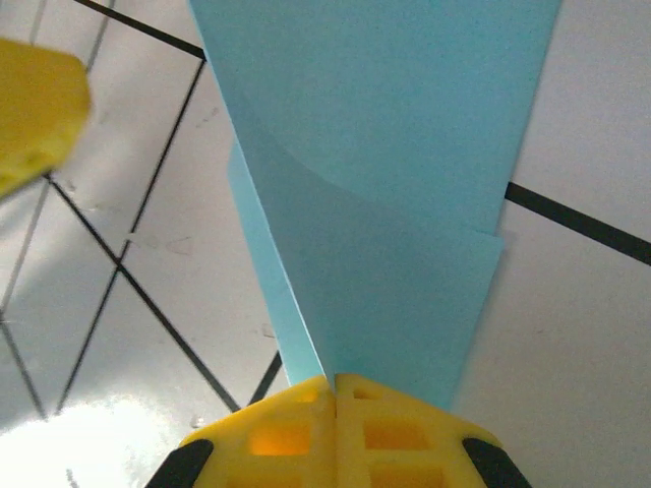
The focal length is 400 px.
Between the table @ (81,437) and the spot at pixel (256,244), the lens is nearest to the spot at pixel (256,244).
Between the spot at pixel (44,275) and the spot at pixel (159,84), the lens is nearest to the spot at pixel (159,84).
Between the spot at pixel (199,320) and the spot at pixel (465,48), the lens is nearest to the spot at pixel (465,48).
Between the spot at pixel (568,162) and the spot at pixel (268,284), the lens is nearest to the spot at pixel (568,162).
